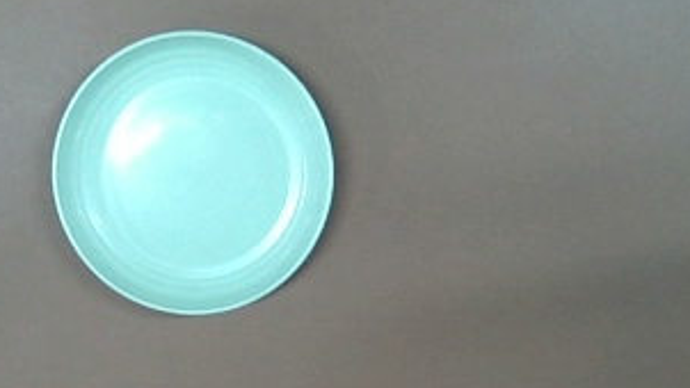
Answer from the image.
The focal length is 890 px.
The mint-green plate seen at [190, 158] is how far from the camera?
25.3 in
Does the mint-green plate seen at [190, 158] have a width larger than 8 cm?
yes
